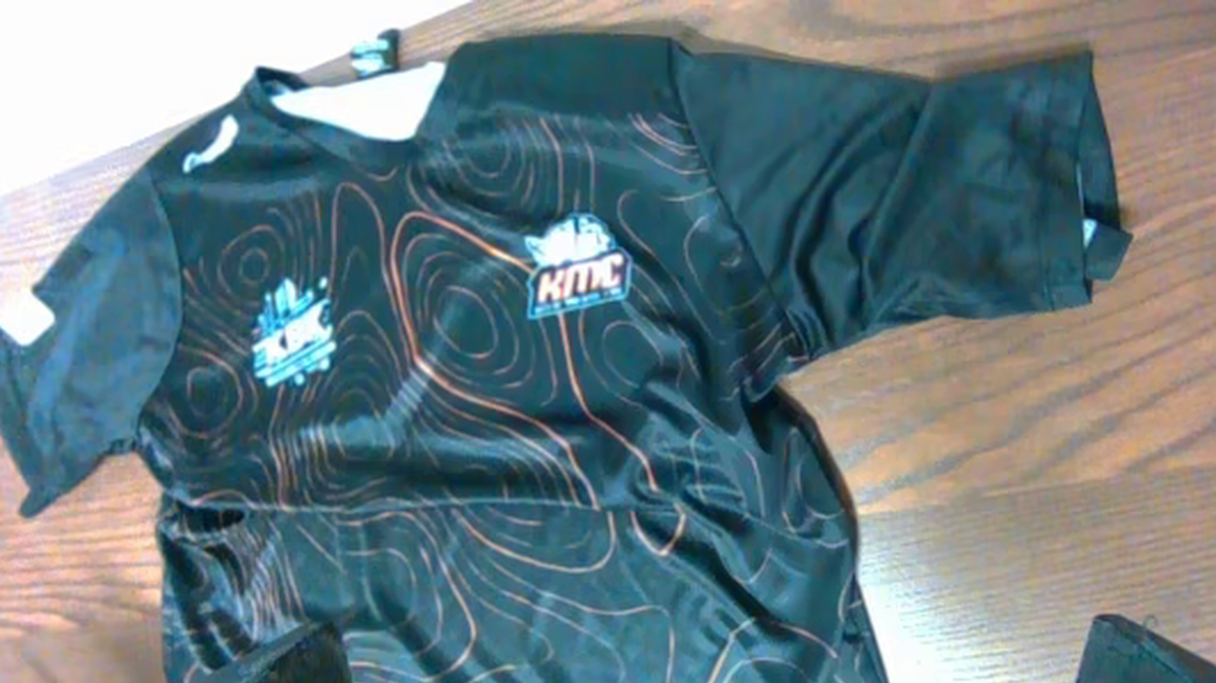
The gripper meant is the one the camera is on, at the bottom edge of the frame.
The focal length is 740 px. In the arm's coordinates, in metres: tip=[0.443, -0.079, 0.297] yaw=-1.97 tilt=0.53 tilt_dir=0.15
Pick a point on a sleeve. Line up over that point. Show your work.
Sleeve: at (922, 193)
Going straight down, the gripper lands at: (881, 486)
Gap right in the picture ~ 0.020 m
Gap up in the picture ~ 0.148 m
Picture right, in the arm's axes = (cos(yaw), sin(yaw)) = (cos(-1.97), sin(-1.97)) = (-0.389, -0.921)
Picture up, in the arm's axes = (-sin(yaw), cos(yaw)) = (0.921, -0.389)
Move = gap right * picture right + gap up * picture up = 0.020 * (-0.389, -0.921) + 0.148 * (0.921, -0.389) = (0.129, -0.076) m
Goal = tip + move = (0.443, -0.079) + (0.129, -0.076) = (0.572, -0.155) m
Distance to move = sqrt(0.129**2 + (-0.076)**2) = 0.150 m
Lined up before the move (within 0.02 m)? 0.150 >= 0.02, so no
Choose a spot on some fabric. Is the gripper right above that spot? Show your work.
Fabric: at (474, 442)
Going straight down, the gripper lands at: (881, 486)
Gap right in the picture ~ -0.249 m
Gap up in the picture ~ 0.019 m
Picture right, in the arm's axes = (cos(yaw), sin(yaw)) = (cos(-1.97), sin(-1.97)) = (-0.389, -0.921)
Picture up, in the arm's axes = (-sin(yaw), cos(yaw)) = (0.921, -0.389)
Move = gap right * picture right + gap up * picture up = -0.249 * (-0.389, -0.921) + 0.019 * (0.921, -0.389) = (0.114, 0.222) m
Goal = tip + move = (0.443, -0.079) + (0.114, 0.222) = (0.557, 0.143) m
Distance to move = sqrt(0.114**2 + 0.222**2) = 0.250 m
Lined up (within 0.02 m)? 0.250 >= 0.02, so no
